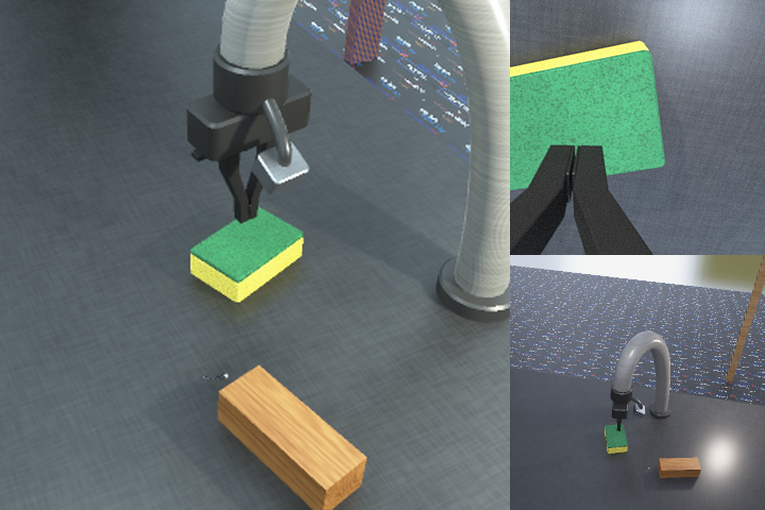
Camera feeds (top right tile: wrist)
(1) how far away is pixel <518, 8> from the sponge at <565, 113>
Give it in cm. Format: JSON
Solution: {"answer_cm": 6.9}
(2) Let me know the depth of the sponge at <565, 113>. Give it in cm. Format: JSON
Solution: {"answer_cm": 14.5}
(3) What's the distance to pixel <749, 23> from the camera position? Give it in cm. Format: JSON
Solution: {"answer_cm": 16.8}
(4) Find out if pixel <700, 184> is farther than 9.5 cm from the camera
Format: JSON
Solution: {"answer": true}
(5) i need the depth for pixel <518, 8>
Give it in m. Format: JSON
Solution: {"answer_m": 0.150}
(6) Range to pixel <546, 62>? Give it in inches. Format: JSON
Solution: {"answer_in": 6.1}
